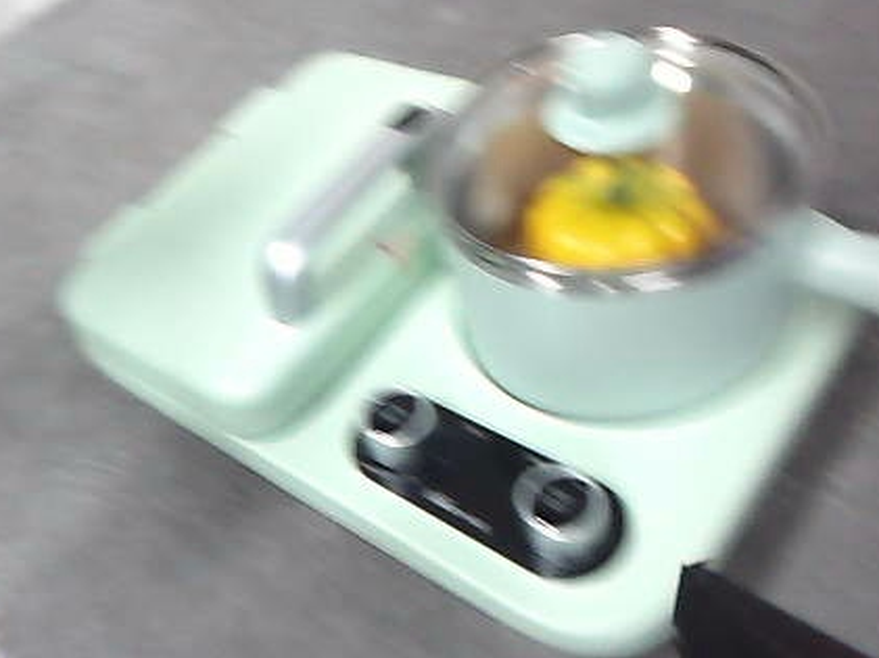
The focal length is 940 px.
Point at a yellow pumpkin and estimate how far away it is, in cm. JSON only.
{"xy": [612, 209], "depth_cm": 42.7}
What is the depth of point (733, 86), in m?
0.402
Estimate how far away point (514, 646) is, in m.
0.416
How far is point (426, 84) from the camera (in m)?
0.559
